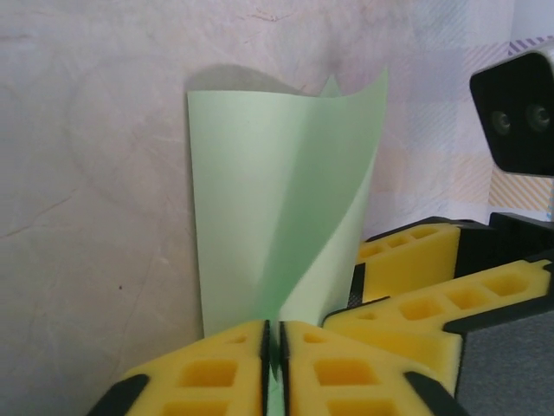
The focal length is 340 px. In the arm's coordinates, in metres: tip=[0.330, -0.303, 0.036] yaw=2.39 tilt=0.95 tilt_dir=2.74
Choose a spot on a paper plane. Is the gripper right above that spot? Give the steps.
Paper plane: at (260, 199)
Spot straight below the gripper: (234, 321)
Gap right in the image ≈ 0.005 m
Gap up in the image ≈ 0.037 m
Image right, in the arm's axes = (cos(yaw), sin(yaw)) = (cos(2.39), sin(2.39)) = (-0.731, 0.683)
Image up, in the arm's axes = (-sin(yaw), cos(yaw)) = (-0.683, -0.731)
Move = gap right × image right + gap up × image up = 0.005 × (-0.731, 0.683) + 0.037 × (-0.683, -0.731) = (-0.029, -0.024) m
New position = tip + move = (0.330, -0.303) + (-0.029, -0.024) = (0.301, -0.327) m
Distance to move = √((-0.029)² + (-0.024)²) = 0.038 m
Lined up (within 0.02 m)? 0.038 ≥ 0.02, so no
